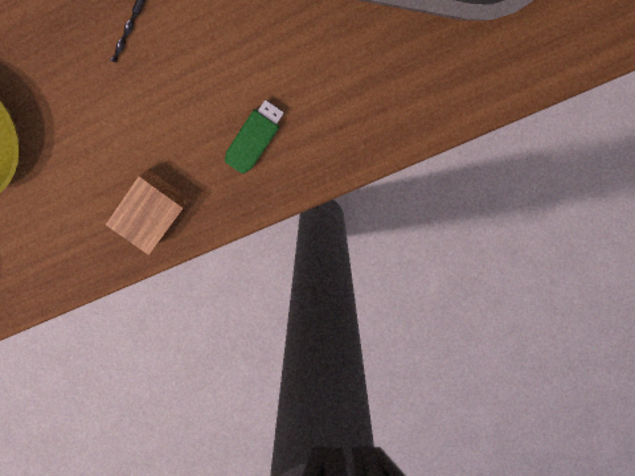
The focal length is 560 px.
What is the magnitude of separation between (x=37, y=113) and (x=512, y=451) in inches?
50.94

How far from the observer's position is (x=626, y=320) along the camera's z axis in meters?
1.22

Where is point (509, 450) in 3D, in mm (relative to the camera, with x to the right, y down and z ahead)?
(441, 488, 1330)

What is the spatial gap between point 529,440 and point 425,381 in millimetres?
289

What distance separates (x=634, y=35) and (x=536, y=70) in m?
0.06

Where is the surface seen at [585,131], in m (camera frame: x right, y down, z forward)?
(0.495, -0.198, 1.082)

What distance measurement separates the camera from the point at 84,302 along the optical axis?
404mm

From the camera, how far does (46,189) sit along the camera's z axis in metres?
0.38

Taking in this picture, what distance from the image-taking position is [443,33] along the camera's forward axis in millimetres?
342

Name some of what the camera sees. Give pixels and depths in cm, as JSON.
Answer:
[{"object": "block", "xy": [147, 210], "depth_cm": 35.8}, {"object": "plug", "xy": [253, 138], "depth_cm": 35.4}]

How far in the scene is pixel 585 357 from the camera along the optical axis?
1.25 metres

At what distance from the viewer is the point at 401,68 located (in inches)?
13.72

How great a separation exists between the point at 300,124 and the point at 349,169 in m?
0.04

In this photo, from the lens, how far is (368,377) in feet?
4.16

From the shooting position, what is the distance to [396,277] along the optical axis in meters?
1.18
